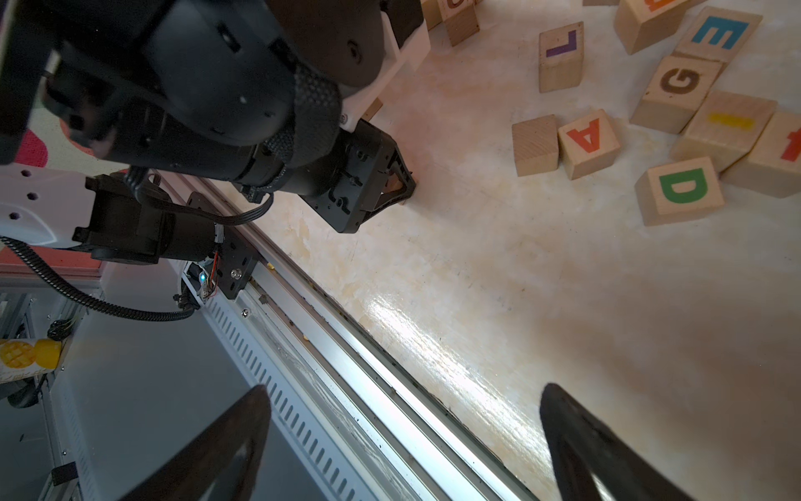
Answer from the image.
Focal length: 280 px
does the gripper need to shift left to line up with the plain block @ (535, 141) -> no
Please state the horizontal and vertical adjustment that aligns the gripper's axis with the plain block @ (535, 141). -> Right 9.6 cm / up 5.8 cm.
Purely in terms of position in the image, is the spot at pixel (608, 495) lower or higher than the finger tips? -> Lower.
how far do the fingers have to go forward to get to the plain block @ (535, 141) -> Approximately 15.3 cm.
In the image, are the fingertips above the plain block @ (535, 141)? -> No.
